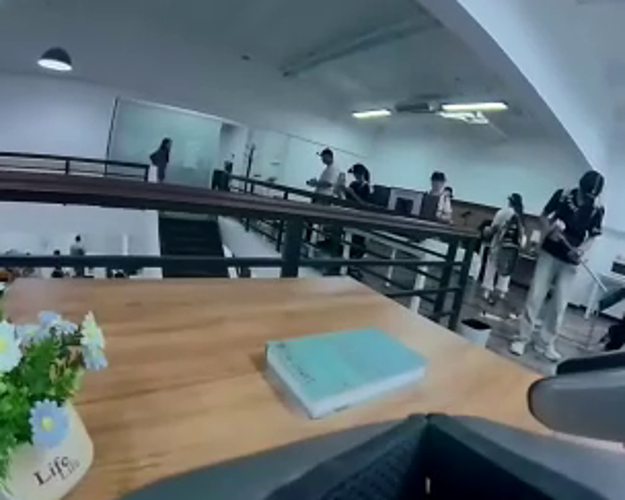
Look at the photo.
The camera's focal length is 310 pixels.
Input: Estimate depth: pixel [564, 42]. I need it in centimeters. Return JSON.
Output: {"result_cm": 181.4}
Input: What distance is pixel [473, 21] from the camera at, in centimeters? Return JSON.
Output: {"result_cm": 128.2}
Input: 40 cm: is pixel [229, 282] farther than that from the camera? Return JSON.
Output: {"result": true}
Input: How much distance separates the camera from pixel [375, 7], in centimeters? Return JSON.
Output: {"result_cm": 333.4}
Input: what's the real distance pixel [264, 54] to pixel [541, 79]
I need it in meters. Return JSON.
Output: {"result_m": 5.079}
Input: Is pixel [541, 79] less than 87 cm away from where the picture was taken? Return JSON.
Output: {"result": false}
